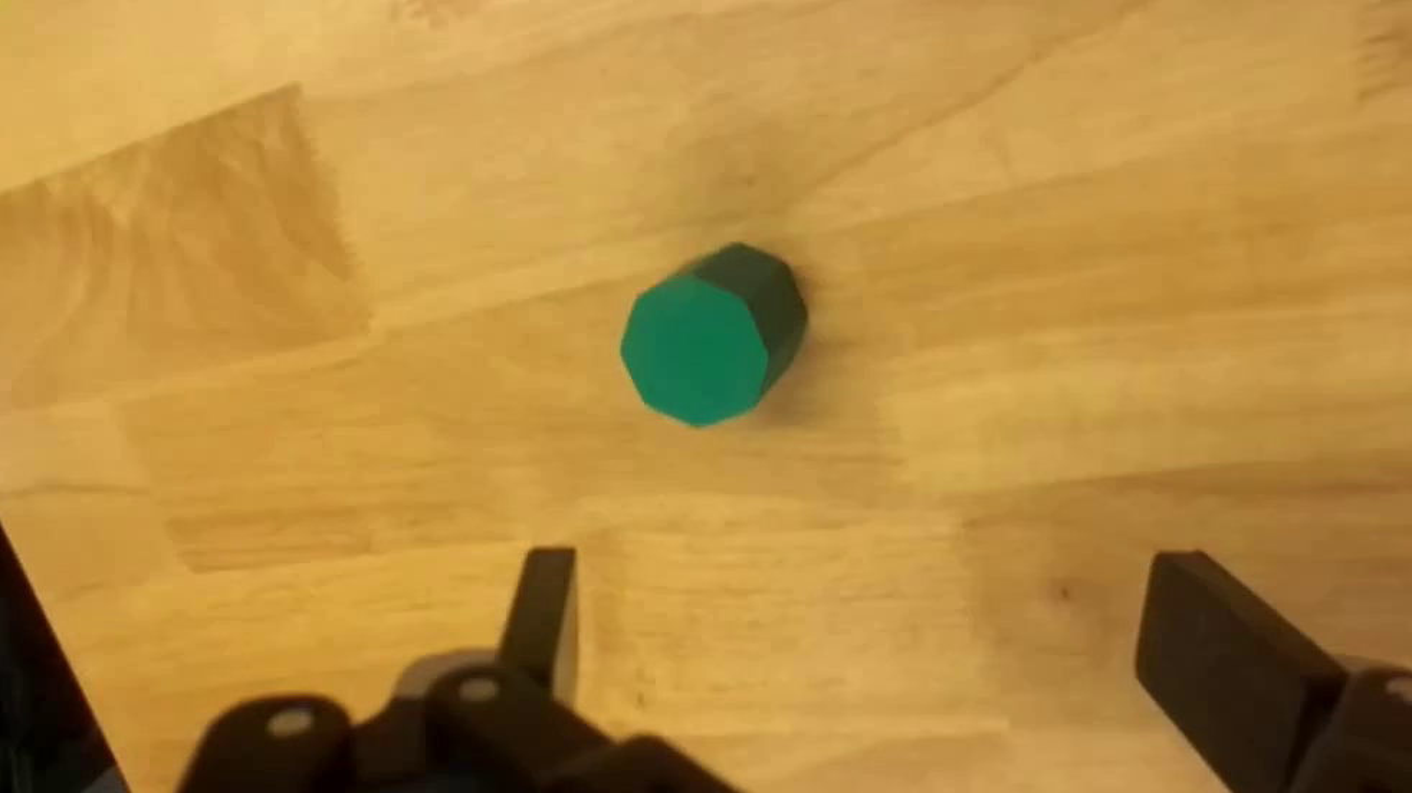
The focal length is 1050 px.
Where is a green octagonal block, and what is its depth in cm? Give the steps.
Pixel: (696, 348)
Edges: (632, 377), (804, 298)
Size in pixels = sqrt((804 - 632)^2 + (377 - 298)^2) = 189 px
True size ≈ 5.1 cm
Distance = focal length * true size / size in pixels = 1050 * 5.1 / 189 = 28.3 cm
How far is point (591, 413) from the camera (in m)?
0.32
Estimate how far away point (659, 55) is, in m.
0.27
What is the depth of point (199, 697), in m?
0.45
